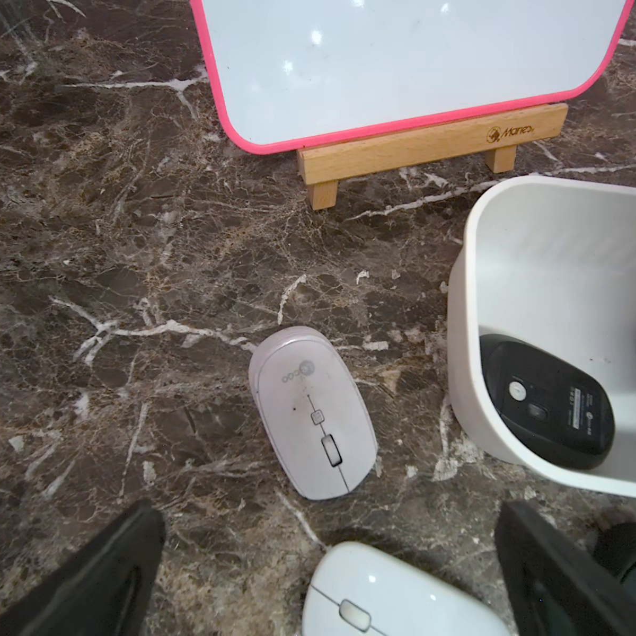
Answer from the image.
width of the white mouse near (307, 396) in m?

It measures about 0.056 metres.

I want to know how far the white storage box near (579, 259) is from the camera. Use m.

Somewhere near 0.263 metres.

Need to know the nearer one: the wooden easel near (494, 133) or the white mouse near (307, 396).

Should be the white mouse.

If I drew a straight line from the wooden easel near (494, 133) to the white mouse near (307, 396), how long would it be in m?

About 0.207 metres apart.

